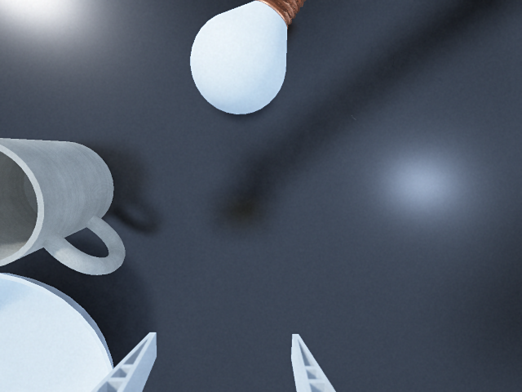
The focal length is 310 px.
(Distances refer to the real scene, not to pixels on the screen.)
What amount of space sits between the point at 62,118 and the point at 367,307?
0.887ft

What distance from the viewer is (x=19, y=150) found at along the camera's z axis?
0.512 feet

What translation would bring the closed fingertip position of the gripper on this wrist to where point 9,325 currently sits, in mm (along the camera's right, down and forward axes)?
(-177, 31, 98)

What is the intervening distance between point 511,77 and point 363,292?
19.5 centimetres

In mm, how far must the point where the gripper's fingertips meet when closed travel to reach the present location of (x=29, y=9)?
251

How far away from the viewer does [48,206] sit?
158mm

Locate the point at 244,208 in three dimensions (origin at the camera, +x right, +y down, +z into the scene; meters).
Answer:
(-0.013, 0.009, 0.239)

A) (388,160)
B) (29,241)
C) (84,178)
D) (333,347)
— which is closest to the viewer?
(29,241)

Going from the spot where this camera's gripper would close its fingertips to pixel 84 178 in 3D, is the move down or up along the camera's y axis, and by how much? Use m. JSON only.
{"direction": "up", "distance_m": 0.079}

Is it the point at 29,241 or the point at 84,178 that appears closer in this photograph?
the point at 29,241

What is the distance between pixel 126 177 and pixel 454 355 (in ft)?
0.98

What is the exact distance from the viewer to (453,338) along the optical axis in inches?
10.22

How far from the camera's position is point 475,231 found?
0.25 metres

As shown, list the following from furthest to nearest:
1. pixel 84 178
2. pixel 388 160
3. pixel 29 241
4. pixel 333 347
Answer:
pixel 333 347 > pixel 388 160 > pixel 84 178 > pixel 29 241

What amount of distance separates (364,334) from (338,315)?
0.03 meters

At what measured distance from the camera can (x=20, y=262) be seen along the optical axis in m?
0.24

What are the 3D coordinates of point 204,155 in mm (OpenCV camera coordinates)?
(-41, -30, 232)

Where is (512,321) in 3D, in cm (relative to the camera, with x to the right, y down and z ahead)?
(20.7, 10.3, 25.9)

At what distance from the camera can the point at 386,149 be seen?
236 mm

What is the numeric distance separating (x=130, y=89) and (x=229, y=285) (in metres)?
0.16

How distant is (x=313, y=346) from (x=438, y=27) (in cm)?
25.9

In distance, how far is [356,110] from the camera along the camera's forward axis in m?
0.23

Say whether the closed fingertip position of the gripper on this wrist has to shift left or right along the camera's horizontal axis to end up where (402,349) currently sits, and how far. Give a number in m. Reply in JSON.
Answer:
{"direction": "right", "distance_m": 0.133}

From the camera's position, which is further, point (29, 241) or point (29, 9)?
point (29, 9)

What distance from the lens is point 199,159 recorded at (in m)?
0.23

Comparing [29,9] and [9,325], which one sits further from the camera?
[9,325]

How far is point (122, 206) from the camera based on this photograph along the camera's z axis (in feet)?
0.77
